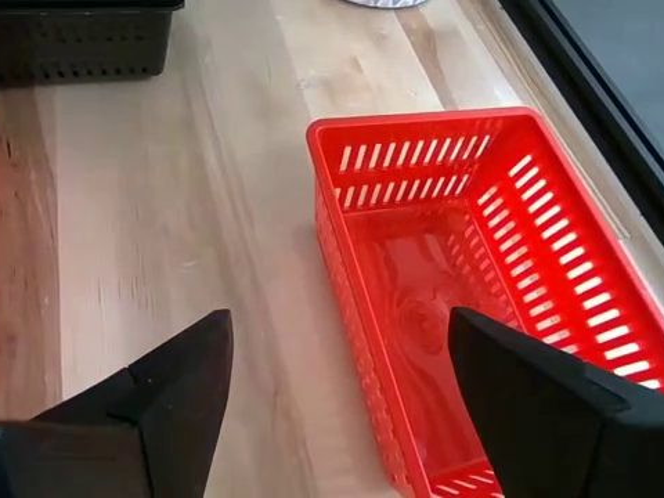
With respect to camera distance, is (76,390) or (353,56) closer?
(76,390)

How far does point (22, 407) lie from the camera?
15.9 cm

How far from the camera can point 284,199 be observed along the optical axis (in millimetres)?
228

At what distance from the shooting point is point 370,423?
186 mm

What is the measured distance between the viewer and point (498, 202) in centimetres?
23.3

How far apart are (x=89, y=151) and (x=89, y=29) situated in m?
0.056

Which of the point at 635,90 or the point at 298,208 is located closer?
the point at 298,208

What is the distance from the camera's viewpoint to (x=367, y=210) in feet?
0.765

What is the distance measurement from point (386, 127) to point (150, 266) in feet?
0.391

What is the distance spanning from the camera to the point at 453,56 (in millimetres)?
314

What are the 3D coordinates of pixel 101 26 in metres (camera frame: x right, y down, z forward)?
(-0.107, -0.103, 0.201)

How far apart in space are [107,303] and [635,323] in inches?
8.34

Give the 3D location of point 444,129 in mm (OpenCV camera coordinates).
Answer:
(50, -53, 203)

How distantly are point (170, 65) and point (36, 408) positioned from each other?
7.51 inches

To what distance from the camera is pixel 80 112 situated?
22.5cm

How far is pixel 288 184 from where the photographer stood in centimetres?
23.3

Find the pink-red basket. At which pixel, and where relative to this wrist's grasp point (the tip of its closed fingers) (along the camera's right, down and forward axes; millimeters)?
(502, 277), offset (82, -4, 124)

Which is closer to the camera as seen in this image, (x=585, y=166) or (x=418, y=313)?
(x=418, y=313)
